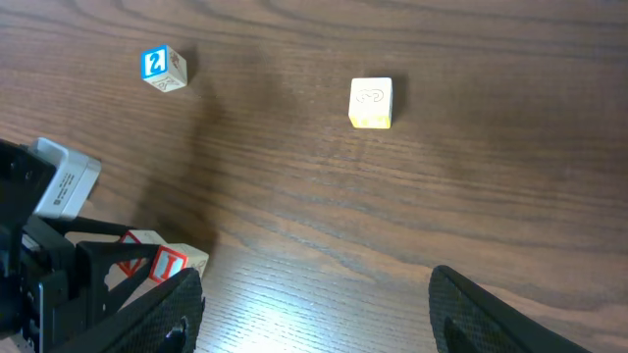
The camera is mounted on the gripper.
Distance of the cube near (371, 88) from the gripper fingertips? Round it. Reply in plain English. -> The distance from the fingertips to the cube near (371, 88) is 18 centimetres.
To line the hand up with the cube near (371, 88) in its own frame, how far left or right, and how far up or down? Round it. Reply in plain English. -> The sideways and vertical offset from the gripper's axis to the cube near (371, 88) is 4 centimetres right and 3 centimetres up.
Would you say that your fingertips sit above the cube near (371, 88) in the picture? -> No.
